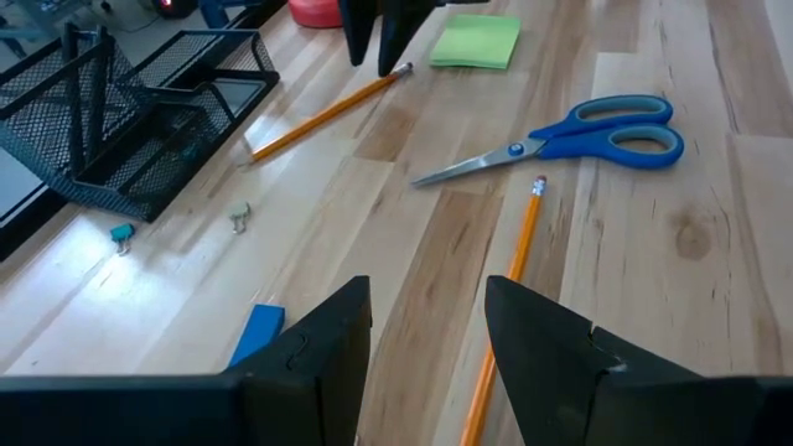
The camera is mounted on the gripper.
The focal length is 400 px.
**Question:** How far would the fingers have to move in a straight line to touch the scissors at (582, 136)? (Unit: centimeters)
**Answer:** Roughly 22.5 cm.

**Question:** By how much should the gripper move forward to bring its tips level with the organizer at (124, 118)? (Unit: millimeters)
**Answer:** 250 mm more.

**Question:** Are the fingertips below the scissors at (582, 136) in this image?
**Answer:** Yes.

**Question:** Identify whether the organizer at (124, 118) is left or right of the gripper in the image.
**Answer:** That's left.

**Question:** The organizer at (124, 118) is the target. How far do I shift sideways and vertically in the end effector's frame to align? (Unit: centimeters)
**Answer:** Shift 24.3 cm to the left and 2.7 cm up.

